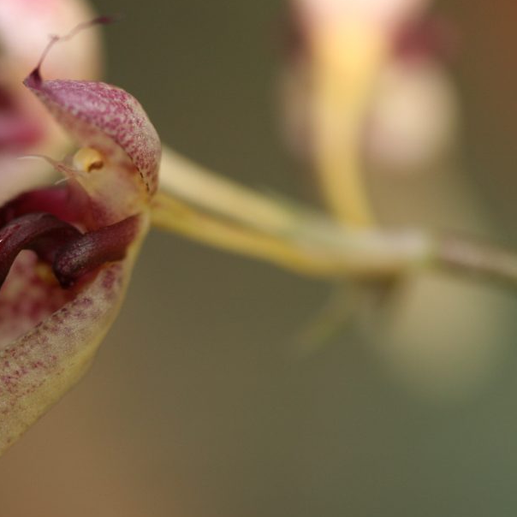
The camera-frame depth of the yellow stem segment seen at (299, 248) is 8.6 centimetres.
